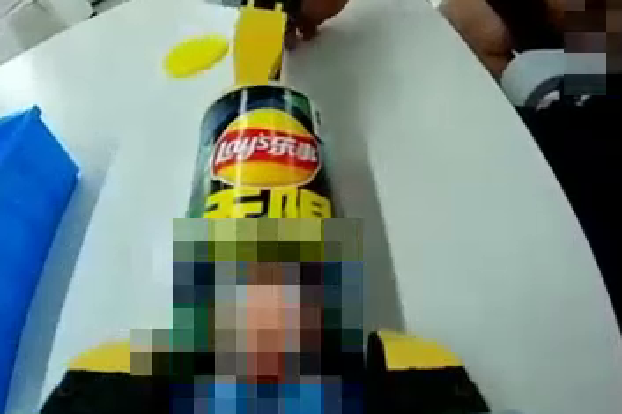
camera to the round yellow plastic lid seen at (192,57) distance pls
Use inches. approx. 14.8in
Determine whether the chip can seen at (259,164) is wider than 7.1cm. no
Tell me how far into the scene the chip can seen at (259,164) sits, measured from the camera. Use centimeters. approx. 13.1cm
